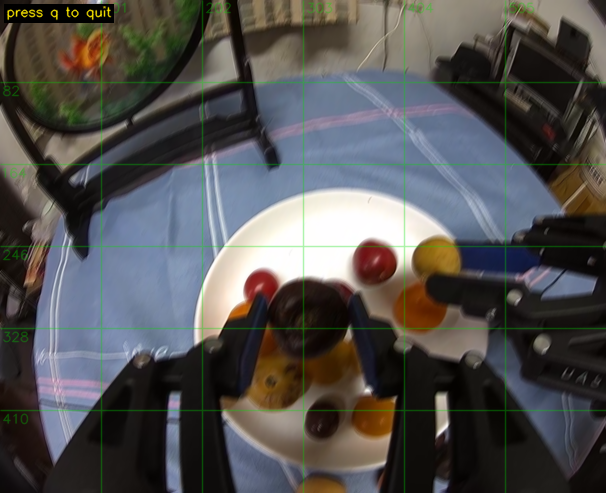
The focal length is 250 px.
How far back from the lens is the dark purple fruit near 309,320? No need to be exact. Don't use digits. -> one hundred thirteen millimetres
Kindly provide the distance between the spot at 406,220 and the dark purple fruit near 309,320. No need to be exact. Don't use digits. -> one hundred sixty-seven millimetres
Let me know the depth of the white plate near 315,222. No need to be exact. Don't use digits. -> two hundred forty-six millimetres
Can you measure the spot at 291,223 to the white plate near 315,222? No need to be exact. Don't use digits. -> twenty-four millimetres
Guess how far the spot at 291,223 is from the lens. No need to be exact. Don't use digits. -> two hundred forty-two millimetres
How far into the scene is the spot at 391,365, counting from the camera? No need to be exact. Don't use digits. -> seventy-two millimetres
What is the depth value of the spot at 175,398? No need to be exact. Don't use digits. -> one hundred seventy-three millimetres
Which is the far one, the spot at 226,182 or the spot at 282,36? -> the spot at 282,36
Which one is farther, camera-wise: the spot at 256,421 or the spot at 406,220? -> the spot at 406,220
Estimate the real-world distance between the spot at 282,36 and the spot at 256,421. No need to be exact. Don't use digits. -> one thousand fifty-six millimetres
